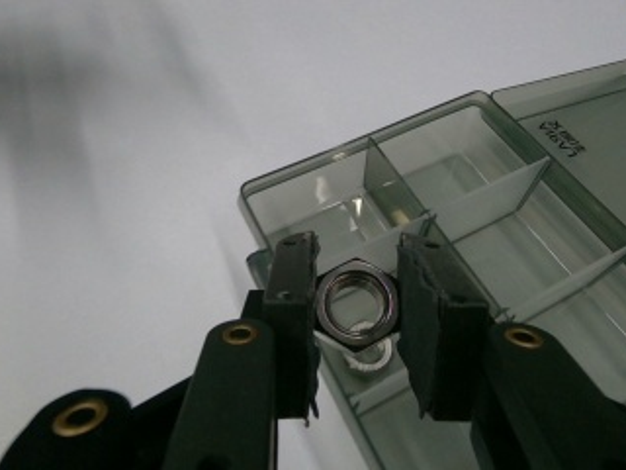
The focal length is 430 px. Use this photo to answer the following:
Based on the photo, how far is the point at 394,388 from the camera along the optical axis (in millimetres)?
159

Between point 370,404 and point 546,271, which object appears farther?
point 546,271

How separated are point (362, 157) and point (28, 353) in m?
0.177

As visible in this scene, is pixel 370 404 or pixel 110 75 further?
pixel 110 75

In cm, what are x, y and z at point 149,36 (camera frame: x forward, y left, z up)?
(31.1, 12.0, 14.6)

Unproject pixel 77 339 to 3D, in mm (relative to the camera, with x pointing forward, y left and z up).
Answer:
(193, 107, -48)

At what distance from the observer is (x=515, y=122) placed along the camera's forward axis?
19.3 centimetres

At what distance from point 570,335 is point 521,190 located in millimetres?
67

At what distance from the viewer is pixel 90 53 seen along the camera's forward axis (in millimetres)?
304

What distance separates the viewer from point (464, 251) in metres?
0.206

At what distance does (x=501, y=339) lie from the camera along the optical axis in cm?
6.4

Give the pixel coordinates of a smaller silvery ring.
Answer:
(368, 357)

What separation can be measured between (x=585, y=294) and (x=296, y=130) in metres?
0.173

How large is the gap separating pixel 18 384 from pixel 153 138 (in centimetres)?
14.7

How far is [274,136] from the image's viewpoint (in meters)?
0.253

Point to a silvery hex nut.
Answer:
(357, 302)

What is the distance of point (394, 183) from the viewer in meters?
0.188

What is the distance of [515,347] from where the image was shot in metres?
0.062

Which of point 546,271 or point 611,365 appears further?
point 546,271
